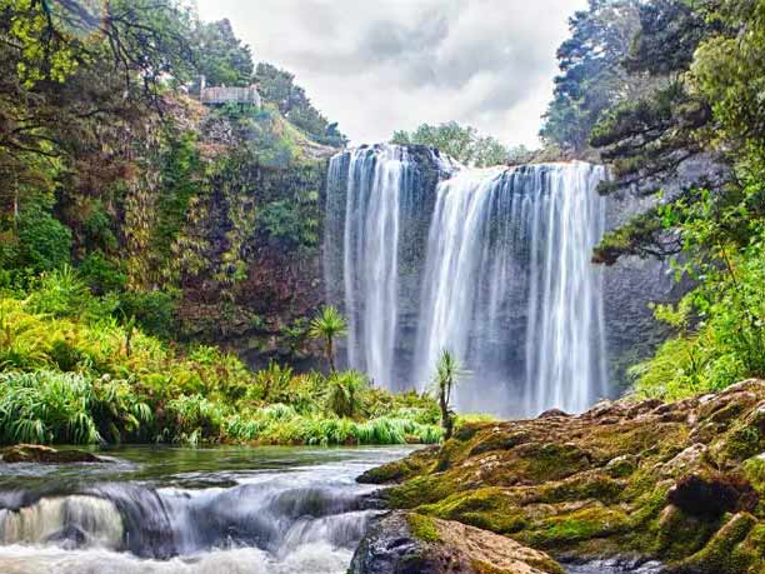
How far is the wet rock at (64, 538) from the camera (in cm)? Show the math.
Edges: (45, 540), (87, 538)
Real size ≈ 33.0 cm
Apparent size = sqrt((87 - 45)^2 + (540 - 538)^2) = 42 px
Focal length ≈ 700 px
Depth = focal length * real size / apparent size = 700 * 33.0 / 42 = 550.0 cm
